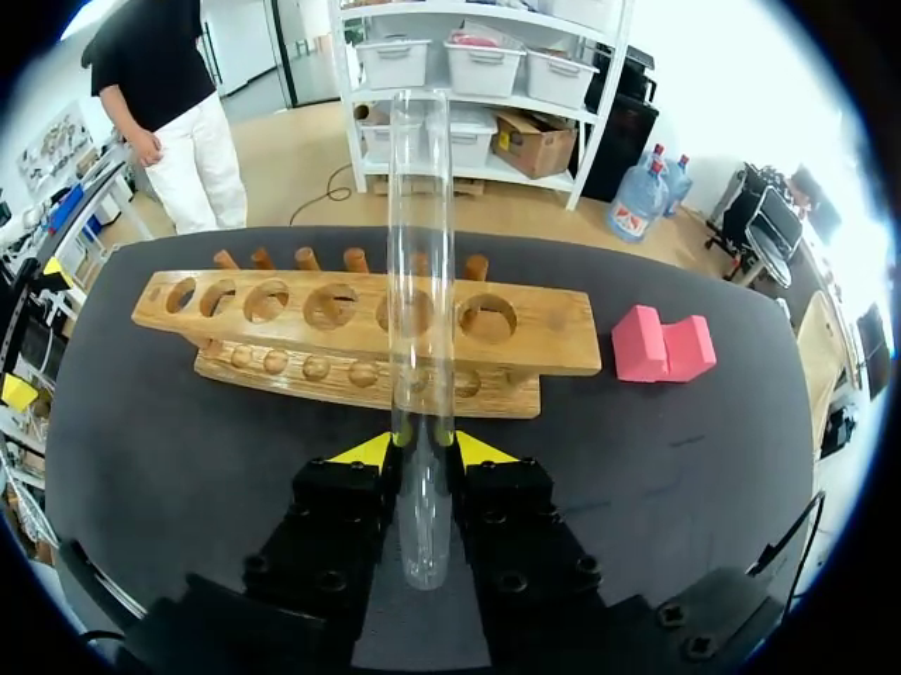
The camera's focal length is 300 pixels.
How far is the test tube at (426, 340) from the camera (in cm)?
9.5
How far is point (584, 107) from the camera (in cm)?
94.2
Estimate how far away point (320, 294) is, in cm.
11.4
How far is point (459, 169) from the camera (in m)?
1.29
